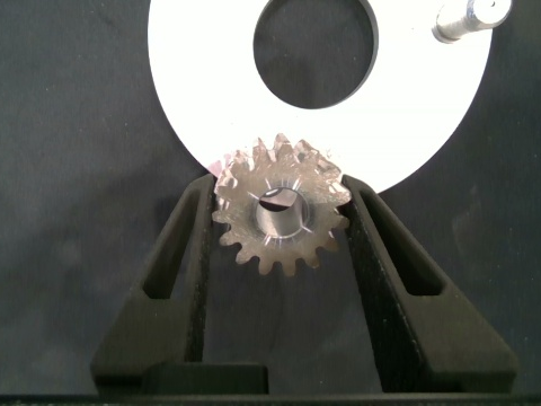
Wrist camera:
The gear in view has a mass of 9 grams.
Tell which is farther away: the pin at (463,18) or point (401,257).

the pin at (463,18)

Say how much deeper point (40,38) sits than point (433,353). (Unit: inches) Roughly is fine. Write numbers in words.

three inches

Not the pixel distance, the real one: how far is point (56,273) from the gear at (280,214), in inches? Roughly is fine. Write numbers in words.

five inches

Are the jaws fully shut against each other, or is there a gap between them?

Open, with a gap between them

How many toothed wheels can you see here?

One

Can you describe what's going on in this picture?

Two dark gripper fingers reach in from the bottom of the view, with a metallic toothed gear between their tips. Behind it is a bright white disc with a large round hole in the middle and a short metal post near its edge. Everything is set against a dark surface.

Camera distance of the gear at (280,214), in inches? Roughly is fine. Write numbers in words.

four inches

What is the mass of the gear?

9 grams

